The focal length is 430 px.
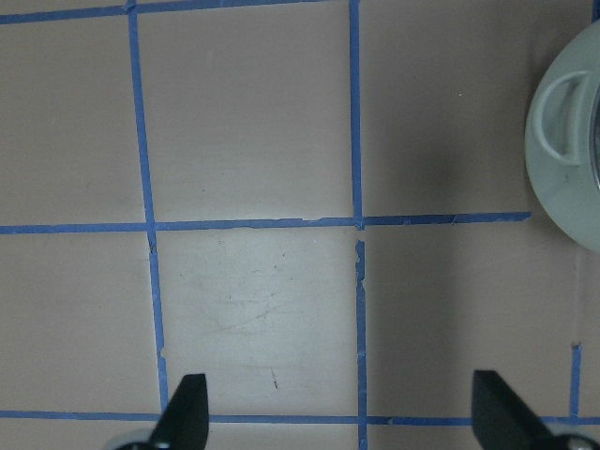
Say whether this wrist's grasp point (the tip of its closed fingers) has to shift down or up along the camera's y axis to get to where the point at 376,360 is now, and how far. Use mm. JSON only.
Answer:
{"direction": "down", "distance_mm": 95}

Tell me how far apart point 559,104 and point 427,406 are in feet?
1.136

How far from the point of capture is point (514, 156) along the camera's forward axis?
45.5cm

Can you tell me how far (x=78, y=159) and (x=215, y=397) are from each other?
0.320 meters

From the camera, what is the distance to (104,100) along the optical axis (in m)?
0.482

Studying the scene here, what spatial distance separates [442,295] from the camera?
48.1 cm

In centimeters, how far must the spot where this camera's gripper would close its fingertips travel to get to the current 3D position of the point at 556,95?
31.0

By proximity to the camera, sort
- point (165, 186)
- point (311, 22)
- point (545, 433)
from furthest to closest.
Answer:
1. point (165, 186)
2. point (311, 22)
3. point (545, 433)

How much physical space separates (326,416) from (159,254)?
10.69 inches

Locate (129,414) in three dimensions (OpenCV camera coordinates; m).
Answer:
(-0.212, 0.231, 0.533)

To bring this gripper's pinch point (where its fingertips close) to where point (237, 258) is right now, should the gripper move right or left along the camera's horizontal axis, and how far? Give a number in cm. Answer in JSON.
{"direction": "left", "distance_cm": 8.6}

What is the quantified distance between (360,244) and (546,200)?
18.6cm

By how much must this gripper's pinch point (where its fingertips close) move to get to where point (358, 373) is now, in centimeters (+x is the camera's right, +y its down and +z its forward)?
(5.2, 11.2, 34.1)

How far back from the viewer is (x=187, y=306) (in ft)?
1.662

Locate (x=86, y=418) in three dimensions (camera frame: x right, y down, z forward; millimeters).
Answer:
(-268, 238, 538)

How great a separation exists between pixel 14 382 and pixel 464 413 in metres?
0.547

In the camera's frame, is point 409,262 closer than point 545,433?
No

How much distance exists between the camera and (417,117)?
458mm

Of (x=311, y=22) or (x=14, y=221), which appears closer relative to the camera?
(x=311, y=22)

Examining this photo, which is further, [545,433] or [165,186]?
[165,186]

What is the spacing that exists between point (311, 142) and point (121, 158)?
21.5 cm

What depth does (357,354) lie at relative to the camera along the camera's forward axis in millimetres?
498

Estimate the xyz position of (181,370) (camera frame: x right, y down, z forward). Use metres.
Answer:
(-0.144, 0.172, 0.519)

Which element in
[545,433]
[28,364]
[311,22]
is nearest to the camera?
[545,433]

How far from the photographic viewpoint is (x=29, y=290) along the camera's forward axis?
52.1cm

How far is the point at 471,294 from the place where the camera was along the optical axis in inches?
18.82

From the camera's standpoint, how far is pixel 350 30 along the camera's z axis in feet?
1.481
